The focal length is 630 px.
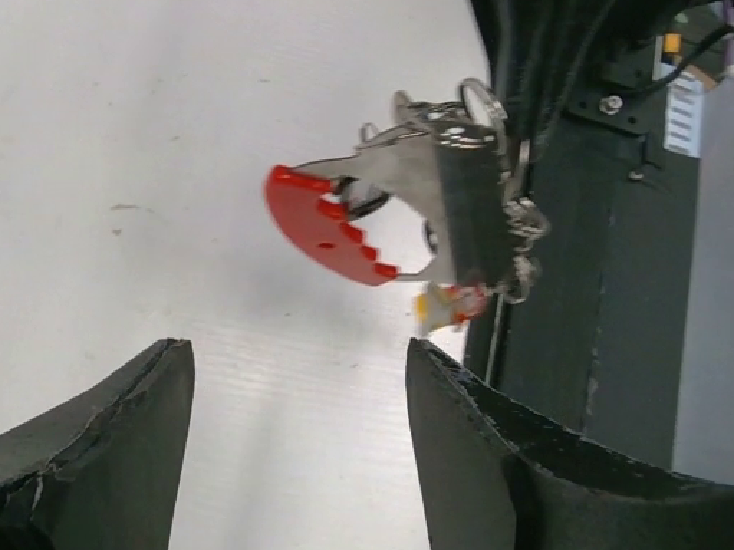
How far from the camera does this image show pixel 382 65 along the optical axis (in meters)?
0.446

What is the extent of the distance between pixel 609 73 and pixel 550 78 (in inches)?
13.91

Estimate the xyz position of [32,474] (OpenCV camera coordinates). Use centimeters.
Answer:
(-3.8, 2.2, 6.6)

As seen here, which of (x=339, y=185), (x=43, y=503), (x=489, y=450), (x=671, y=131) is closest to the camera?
(x=43, y=503)

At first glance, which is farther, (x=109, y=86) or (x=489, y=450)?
(x=109, y=86)

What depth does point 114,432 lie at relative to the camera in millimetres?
85

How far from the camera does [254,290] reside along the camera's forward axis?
0.389m

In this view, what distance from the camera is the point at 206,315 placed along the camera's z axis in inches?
14.90

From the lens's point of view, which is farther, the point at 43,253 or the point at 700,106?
the point at 700,106

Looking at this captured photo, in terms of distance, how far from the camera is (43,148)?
1.228ft

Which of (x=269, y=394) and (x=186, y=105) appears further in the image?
(x=186, y=105)

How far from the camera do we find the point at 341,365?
0.393 metres

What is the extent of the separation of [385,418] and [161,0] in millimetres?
318

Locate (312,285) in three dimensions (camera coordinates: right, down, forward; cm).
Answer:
(-3.6, 0.6, 39.9)

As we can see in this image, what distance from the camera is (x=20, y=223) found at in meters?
0.362

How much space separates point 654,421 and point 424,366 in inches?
14.39

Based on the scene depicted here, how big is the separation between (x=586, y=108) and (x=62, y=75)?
0.369m

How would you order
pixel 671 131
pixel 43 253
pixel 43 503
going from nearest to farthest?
1. pixel 43 503
2. pixel 43 253
3. pixel 671 131

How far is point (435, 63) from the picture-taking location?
1.499ft

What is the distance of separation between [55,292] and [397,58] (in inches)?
11.07

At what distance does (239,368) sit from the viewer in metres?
0.377

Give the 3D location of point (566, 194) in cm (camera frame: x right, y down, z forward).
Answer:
(14.1, -5.7, 46.1)

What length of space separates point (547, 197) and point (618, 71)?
114 millimetres
